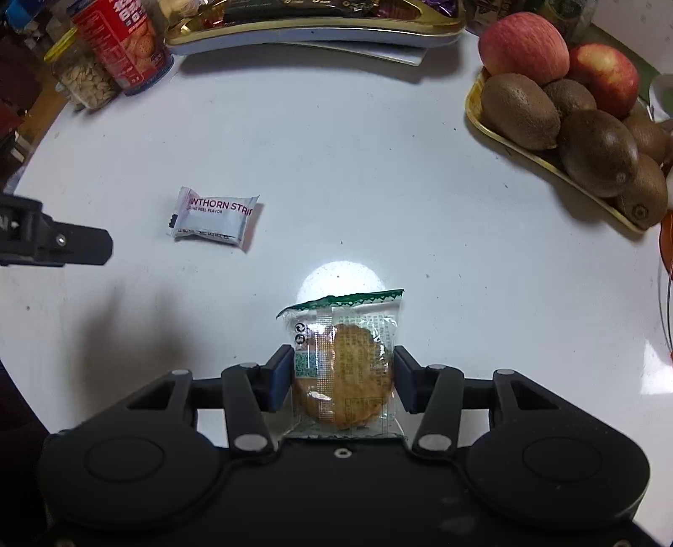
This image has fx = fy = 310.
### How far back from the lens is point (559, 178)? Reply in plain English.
From the viewpoint of this photo, point (559, 178) is 19.1 centimetres away.

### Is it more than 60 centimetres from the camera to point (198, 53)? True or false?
false

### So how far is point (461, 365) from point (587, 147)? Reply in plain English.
A straight line from point (461, 365) to point (587, 147) would be 15.7 centimetres long.

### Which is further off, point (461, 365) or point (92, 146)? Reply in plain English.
Out of point (461, 365) and point (92, 146), the one further from the camera is point (92, 146).

